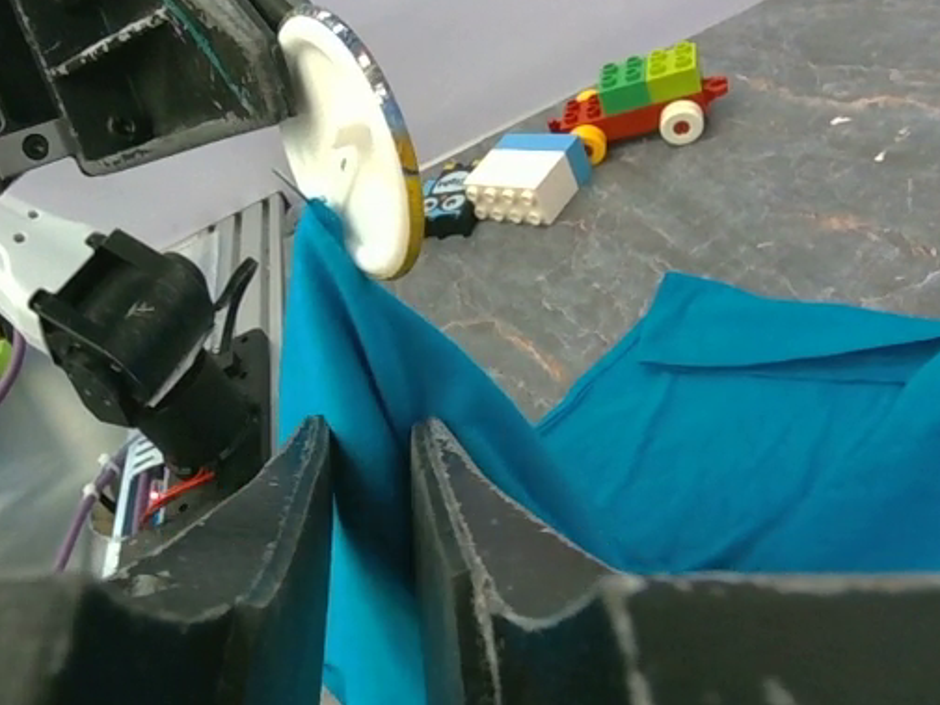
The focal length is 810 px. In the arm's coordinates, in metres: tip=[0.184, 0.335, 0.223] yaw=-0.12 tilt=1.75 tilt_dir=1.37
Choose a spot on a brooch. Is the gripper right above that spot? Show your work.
Brooch: pixel (349, 142)
Going straight down, the gripper lands at: (371, 429)
Gap right in the picture ≈ 0.019 m (as if seen from straight overhead; perspective puts the point's pixel left of the landing spot)
Gap up in the picture ≈ 0.005 m
Picture right, in the arm's axes = (cos(yaw), sin(yaw)) = (cos(-0.12), sin(-0.12)) = (0.993, -0.120)
Picture up, in the arm's axes = (-sin(yaw), cos(yaw)) = (0.120, 0.993)
Move = gap right × picture right + gap up × picture up = 0.019 × (0.993, -0.120) + 0.005 × (0.120, 0.993) = (0.019, 0.003) m
Goal = tip + move = (0.184, 0.335) + (0.019, 0.003) = (0.203, 0.338) m
Distance to move = √(0.019² + 0.003²) = 0.019 m
Lined up (within 0.02 m)? 0.019 < 0.02, so yes
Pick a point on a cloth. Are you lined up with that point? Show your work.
Cloth: pixel (860, 430)
Going straight down, the gripper lands at: (371, 429)
Gap right in the picture ≈ 0.130 m
Gap up in the picture ≈ 0.126 m
Picture right, in the arm's axes = (cos(yaw), sin(yaw)) = (cos(-0.12), sin(-0.12)) = (0.993, -0.120)
Picture up, in the arm's axes = (-sin(yaw), cos(yaw)) = (0.120, 0.993)
Move = gap right × picture right + gap up × picture up = 0.130 × (0.993, -0.120) + 0.126 × (0.120, 0.993) = (0.144, 0.110) m
Goal = tip + move = (0.184, 0.335) + (0.144, 0.110) = (0.328, 0.445) m
Distance to move = √(0.144² + 0.110²) = 0.181 m
Lined up (within 0.02 m)? 0.181 ≥ 0.02, so no
